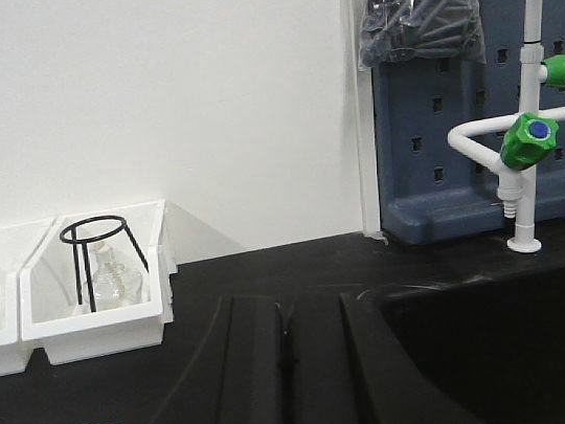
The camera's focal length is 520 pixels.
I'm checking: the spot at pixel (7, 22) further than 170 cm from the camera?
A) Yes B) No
B)

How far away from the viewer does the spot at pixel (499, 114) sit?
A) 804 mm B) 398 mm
A)

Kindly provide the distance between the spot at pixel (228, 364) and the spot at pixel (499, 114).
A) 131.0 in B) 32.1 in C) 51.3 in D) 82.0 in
B)

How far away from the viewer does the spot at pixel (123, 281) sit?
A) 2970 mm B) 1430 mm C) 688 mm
C)

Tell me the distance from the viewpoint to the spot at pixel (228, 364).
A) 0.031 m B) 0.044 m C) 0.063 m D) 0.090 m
D)

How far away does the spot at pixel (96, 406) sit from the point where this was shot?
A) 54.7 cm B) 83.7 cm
A)

